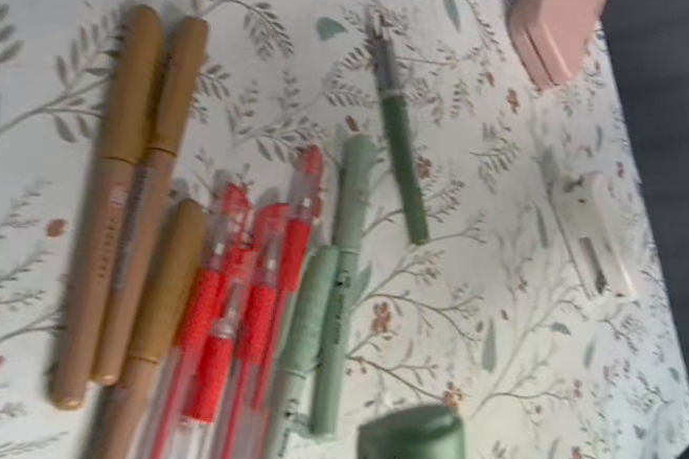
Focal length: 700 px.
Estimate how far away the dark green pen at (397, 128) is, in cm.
36.8
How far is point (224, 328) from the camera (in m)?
0.28
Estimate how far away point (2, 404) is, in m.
0.22
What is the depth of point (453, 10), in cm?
46.5
